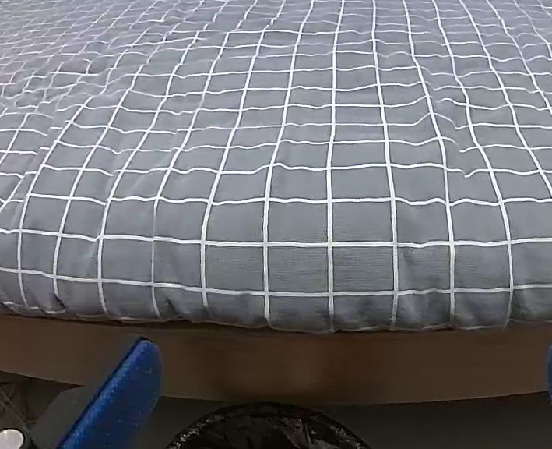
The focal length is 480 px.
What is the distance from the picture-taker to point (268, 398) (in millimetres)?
535

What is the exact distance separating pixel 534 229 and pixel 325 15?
0.468 metres

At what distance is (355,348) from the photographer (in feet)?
1.399

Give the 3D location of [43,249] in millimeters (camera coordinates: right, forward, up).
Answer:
(-212, 398, -24)

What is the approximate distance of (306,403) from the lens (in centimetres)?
53.7

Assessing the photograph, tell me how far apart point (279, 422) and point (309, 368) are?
0.120m

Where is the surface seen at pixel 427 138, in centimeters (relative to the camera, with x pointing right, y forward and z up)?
(13.7, 41.9, 7.9)

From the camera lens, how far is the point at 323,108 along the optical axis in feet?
1.569

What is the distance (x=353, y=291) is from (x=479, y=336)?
14.0 centimetres

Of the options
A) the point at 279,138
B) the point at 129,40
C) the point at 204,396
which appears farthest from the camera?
the point at 129,40

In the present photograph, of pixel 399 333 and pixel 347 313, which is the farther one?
pixel 399 333

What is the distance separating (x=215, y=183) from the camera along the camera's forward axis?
1.334 ft

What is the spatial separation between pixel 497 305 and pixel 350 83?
0.290 metres

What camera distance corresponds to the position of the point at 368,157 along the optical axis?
15.79 inches

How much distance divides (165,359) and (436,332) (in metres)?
0.277

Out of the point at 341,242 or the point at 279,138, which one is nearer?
the point at 341,242

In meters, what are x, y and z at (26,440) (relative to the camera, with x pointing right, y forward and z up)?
(-0.048, 0.075, -0.039)

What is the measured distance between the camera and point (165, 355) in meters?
0.480

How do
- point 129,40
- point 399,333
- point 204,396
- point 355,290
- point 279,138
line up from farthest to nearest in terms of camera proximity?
1. point 129,40
2. point 204,396
3. point 279,138
4. point 399,333
5. point 355,290

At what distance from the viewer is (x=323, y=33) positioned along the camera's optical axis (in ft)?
2.002

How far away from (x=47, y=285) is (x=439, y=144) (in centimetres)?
37.6

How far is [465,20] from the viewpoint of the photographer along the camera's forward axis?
0.624 meters

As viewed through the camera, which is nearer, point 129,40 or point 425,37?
point 425,37
